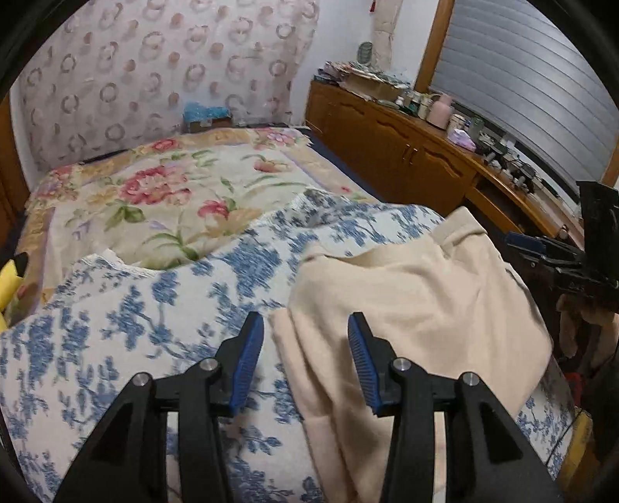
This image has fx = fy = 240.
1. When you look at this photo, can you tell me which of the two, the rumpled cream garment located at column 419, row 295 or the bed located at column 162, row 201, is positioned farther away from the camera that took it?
the bed
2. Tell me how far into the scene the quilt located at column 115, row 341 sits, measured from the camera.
0.126 m
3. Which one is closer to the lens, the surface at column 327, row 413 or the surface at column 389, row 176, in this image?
the surface at column 327, row 413
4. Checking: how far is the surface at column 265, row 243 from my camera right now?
0.223 m
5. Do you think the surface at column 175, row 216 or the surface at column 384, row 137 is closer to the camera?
the surface at column 175, row 216
